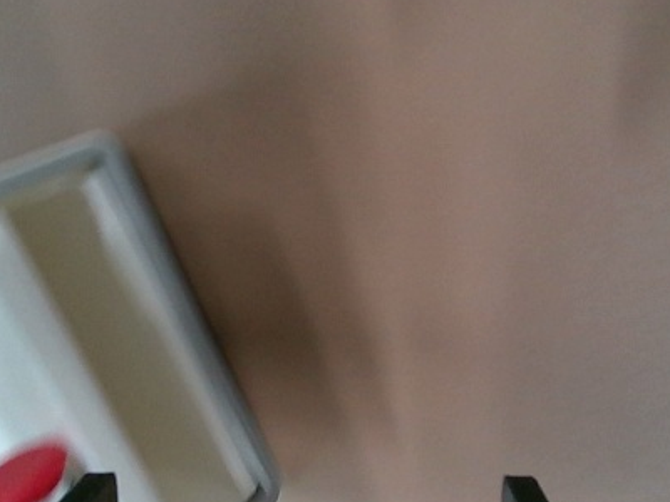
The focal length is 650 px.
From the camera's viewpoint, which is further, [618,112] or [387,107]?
[387,107]

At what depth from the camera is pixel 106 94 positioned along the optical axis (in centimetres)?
40.0

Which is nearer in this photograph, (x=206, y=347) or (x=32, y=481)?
(x=32, y=481)

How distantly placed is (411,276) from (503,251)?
5.2cm

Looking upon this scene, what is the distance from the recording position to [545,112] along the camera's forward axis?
236 millimetres

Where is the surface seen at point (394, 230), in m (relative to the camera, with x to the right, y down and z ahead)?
(0.028, -0.010, 0.304)

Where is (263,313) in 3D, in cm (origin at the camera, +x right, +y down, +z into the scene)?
(-4.3, 3.8, 39.7)

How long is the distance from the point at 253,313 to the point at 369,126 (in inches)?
6.42

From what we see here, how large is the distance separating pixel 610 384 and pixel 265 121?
0.658 ft

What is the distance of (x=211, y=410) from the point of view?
0.447 meters

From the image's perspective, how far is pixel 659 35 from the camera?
0.203 metres

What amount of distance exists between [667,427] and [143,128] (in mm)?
319

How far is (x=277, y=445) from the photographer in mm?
455

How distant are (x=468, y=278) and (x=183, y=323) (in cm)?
21.9

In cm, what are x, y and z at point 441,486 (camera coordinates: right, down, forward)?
(6.0, 13.3, 36.2)

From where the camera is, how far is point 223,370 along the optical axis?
1.478 feet

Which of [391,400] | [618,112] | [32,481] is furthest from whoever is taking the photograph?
[391,400]

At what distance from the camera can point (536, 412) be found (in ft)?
0.975

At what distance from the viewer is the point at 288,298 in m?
0.375

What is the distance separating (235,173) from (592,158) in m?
0.194

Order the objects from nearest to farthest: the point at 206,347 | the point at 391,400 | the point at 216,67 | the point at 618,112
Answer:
the point at 618,112, the point at 216,67, the point at 391,400, the point at 206,347

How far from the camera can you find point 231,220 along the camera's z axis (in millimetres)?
377

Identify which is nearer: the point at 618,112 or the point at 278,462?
the point at 618,112
